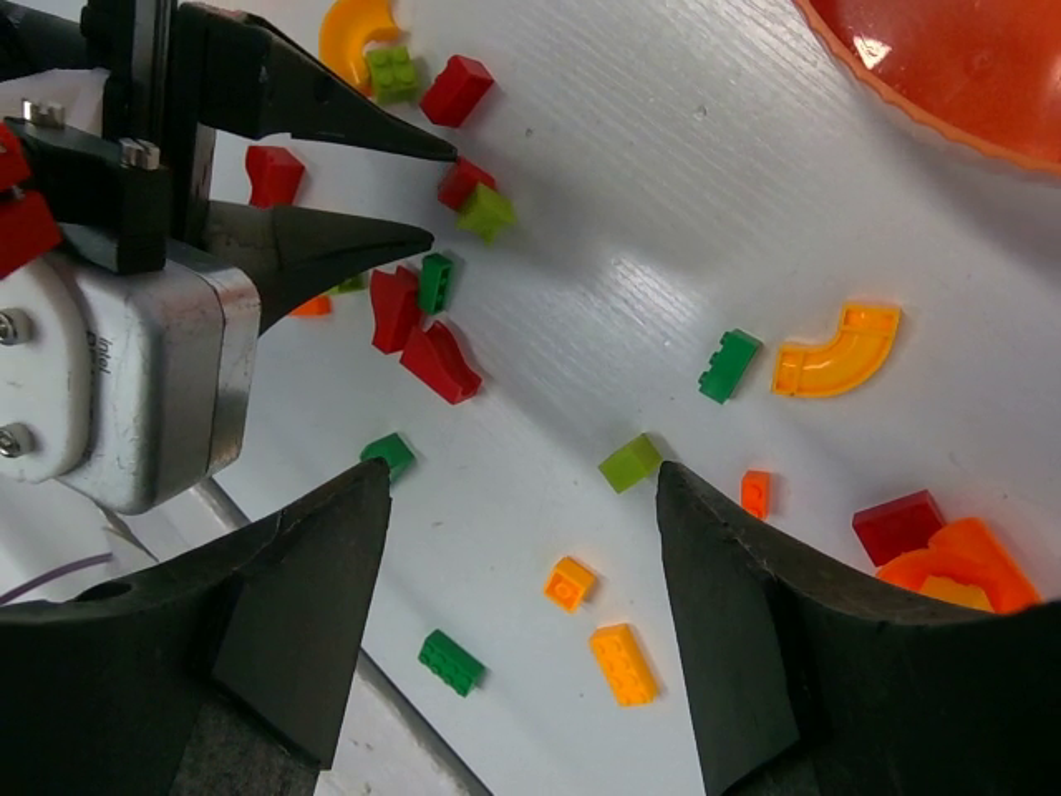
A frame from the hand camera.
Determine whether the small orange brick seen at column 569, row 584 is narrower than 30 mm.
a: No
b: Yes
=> b
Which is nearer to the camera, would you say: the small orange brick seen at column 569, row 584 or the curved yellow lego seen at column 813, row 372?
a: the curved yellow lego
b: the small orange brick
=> a
